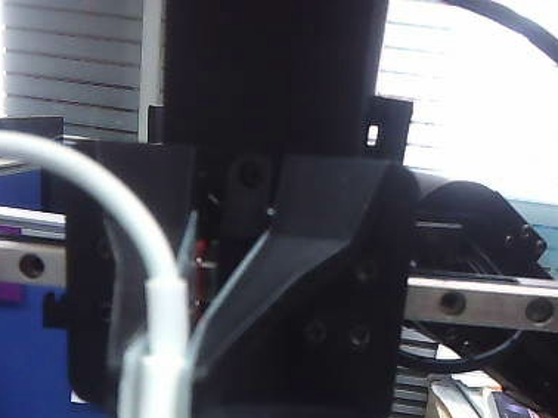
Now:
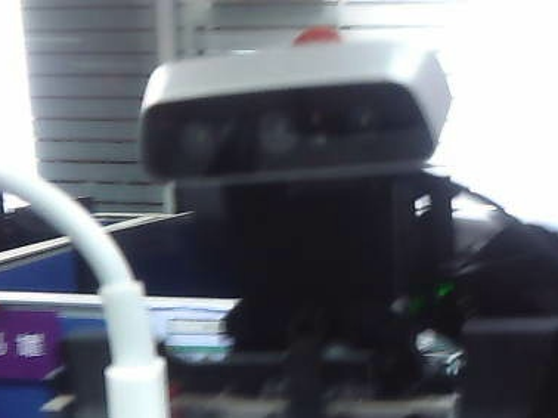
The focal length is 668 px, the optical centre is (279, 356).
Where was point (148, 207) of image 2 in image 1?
[123, 135]
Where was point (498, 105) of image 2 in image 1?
[487, 68]
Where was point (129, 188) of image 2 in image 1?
[102, 112]
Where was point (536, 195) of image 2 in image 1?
[515, 165]
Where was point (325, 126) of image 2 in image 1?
moved
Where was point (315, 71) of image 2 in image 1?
out of view
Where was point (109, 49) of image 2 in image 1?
out of view
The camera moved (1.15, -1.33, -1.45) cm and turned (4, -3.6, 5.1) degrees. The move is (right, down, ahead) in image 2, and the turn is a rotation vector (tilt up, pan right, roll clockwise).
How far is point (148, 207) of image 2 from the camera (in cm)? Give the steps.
Match in image 1: (123, 135)
Lens distortion: small
With the camera's turn undone = (123, 135) rotated by (-4, 3.6, -5.1) degrees = (153, 200)
Shift in y = 200 - 207 = -7 px, too small to triangulate
Depth by eye ≈ 189.3 cm
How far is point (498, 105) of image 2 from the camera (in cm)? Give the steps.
Match in image 1: (487, 68)
Lens distortion: small
With the camera's turn undone = (487, 68) rotated by (-4, 3.6, -5.1) degrees = (503, 98)
Shift in y = 98 - 105 = -7 px, too small to triangulate
Depth by eye ≈ 175.0 cm
